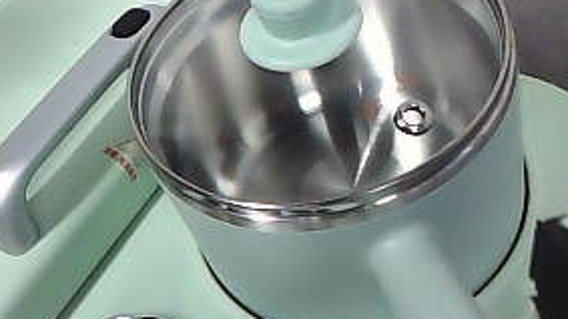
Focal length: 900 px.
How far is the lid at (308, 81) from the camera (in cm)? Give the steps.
Physical size ~ 15.0 cm
Edge pixels: (138, 131), (508, 23)
Apparent size = sqrt((508 - 138)**2 + (131 - 23)**2) = 385 px
Depth = focal length * physical size / apparent size = 900 * 15.0 / 385 = 35.1 cm
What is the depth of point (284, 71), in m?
0.343
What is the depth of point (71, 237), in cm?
41.7
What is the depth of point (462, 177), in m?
0.321
